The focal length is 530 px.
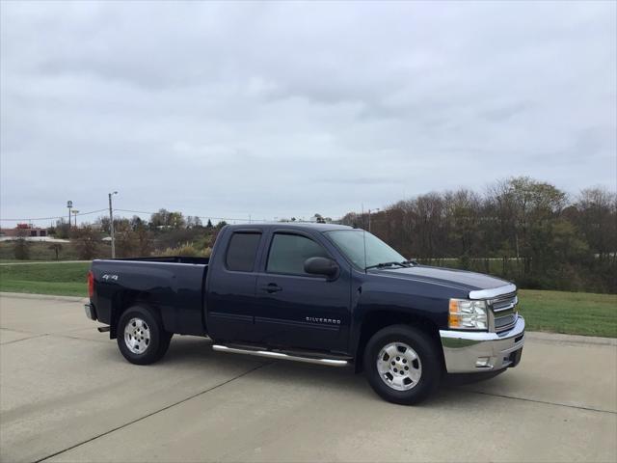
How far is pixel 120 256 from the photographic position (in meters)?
59.9

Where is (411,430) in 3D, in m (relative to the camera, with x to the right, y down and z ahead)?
(0.88, 1.71, 4.54)

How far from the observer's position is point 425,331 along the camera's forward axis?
5344 mm

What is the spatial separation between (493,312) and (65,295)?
472 inches

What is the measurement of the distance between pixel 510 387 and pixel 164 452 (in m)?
3.75

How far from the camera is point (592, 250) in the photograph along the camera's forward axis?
5300 centimetres

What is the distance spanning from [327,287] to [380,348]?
0.85m

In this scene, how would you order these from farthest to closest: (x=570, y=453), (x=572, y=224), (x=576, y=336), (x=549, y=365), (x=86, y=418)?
(x=572, y=224) → (x=576, y=336) → (x=549, y=365) → (x=86, y=418) → (x=570, y=453)

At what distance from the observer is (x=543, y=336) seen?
26.7 feet

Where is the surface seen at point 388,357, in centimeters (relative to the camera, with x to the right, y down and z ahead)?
(81, 127, 530)

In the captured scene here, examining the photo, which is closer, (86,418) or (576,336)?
(86,418)

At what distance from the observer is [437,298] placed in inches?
201

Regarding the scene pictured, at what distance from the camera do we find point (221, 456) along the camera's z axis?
4.06 meters

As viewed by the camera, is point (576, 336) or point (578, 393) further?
point (576, 336)

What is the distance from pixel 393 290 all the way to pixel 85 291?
1248 cm

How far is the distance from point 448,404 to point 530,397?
0.93 m

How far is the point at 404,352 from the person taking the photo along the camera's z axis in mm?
5242

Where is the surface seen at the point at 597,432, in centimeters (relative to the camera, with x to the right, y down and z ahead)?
(247, 172, 452)

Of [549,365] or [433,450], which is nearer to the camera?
[433,450]

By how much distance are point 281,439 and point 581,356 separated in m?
4.72

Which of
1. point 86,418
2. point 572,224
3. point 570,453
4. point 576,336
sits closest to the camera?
point 570,453

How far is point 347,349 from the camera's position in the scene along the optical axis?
5543 mm

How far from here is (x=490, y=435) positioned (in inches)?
175
